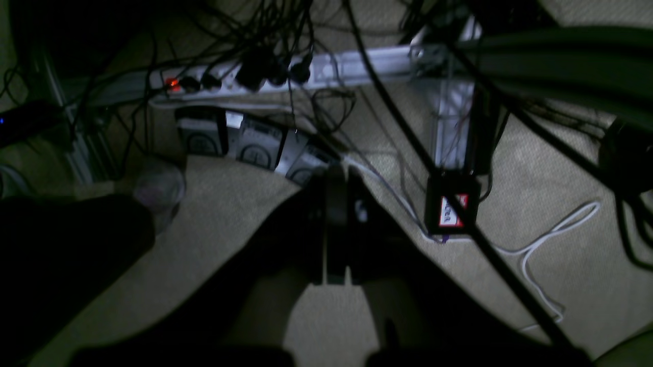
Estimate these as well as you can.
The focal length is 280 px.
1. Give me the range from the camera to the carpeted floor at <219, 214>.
About 719 millimeters.
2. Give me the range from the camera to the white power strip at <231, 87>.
About 484 millimeters.
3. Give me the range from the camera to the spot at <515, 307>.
About 798 millimeters.
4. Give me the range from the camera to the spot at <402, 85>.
About 549 millimeters.
